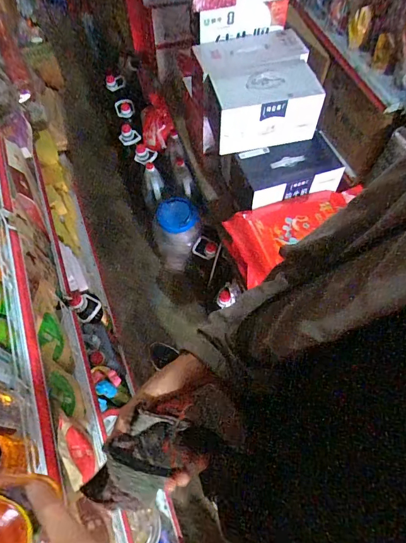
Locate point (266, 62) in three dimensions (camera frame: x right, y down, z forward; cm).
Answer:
(17.9, -58.2, 104.5)

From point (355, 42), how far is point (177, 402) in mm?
1733

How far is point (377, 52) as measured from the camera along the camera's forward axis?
1.53 metres

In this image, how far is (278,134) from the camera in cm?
105.6

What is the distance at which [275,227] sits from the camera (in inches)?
40.67

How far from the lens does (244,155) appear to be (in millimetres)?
1114

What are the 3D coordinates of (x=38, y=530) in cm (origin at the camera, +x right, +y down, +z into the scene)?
(-11.9, 18.8, 26.5)

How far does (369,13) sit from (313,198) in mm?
945

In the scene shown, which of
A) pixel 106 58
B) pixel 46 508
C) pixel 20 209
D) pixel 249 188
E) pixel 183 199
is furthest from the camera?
pixel 106 58

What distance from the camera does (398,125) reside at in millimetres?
1419

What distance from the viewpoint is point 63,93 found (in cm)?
204.4

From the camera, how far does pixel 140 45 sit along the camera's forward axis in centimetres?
163.0

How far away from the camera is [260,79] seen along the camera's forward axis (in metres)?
0.99

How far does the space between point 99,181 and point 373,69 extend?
54.88 inches

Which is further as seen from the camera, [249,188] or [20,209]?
[249,188]

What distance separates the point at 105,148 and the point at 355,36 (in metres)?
1.26

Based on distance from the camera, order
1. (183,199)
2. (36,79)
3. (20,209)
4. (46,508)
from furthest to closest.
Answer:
(36,79), (183,199), (20,209), (46,508)

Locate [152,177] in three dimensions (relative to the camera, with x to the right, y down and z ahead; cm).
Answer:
(-22.3, -41.9, 164.7)

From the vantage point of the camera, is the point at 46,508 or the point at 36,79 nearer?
the point at 46,508

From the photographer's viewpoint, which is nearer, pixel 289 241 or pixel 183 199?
pixel 289 241

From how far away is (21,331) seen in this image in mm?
599

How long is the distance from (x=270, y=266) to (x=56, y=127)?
55.75 inches

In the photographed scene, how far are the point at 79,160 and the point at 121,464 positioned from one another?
73.13 inches
